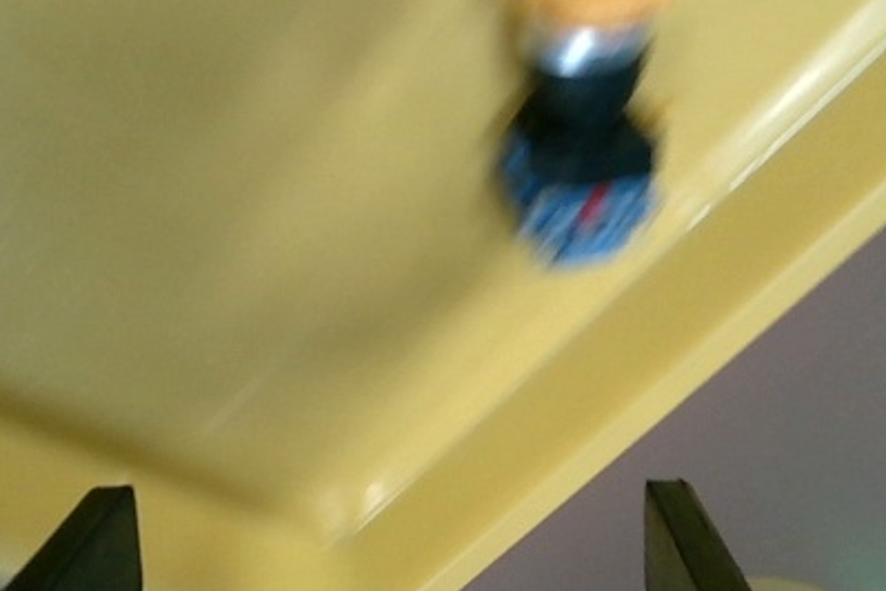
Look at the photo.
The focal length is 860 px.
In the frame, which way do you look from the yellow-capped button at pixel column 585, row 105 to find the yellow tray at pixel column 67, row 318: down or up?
down

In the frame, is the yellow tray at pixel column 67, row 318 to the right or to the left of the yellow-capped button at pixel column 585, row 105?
left

